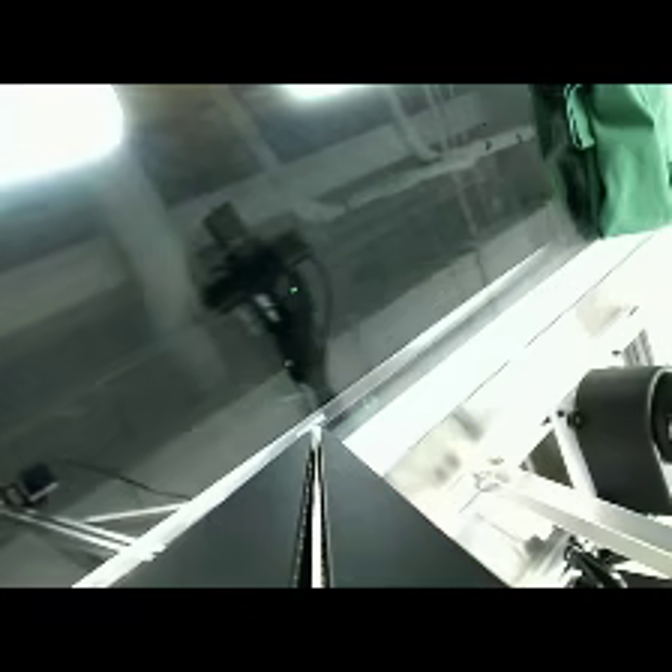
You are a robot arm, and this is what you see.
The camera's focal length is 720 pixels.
[INFO] the surface at x=151, y=103 depth from viewpoint (cm): 43
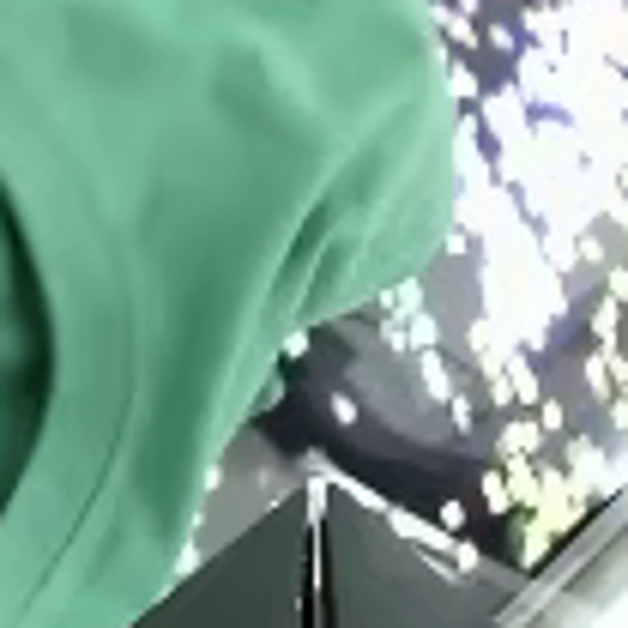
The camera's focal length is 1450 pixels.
[INFO] the surface at x=431, y=516 depth from viewpoint (cm): 52
